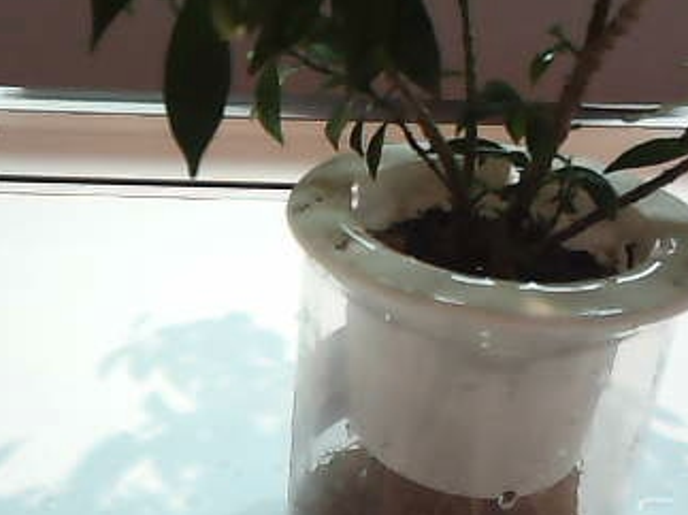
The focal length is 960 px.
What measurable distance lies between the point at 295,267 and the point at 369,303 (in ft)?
0.970

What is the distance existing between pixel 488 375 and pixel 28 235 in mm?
370

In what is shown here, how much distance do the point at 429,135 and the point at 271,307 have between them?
0.850 feet

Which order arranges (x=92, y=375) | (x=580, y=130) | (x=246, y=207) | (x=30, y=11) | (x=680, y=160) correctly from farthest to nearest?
(x=580, y=130)
(x=30, y=11)
(x=246, y=207)
(x=92, y=375)
(x=680, y=160)

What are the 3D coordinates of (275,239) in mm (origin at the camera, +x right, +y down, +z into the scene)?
(-39, -10, 557)

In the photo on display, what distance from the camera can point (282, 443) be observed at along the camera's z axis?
15.31 inches

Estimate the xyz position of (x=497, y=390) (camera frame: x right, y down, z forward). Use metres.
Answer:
(0.037, 0.033, 0.241)

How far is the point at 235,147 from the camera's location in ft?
2.240

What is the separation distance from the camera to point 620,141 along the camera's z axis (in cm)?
74.5

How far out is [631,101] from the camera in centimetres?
75.9

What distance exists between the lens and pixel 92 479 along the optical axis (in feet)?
1.174

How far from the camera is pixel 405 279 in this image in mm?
227

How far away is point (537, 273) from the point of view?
0.260 meters

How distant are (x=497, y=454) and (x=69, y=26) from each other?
0.543 m

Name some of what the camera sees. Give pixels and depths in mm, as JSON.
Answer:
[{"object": "potted plant", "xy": [486, 384], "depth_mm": 239}]

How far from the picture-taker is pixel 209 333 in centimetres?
45.9

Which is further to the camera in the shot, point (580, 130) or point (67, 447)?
point (580, 130)

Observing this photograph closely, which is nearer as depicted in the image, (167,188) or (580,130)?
(167,188)
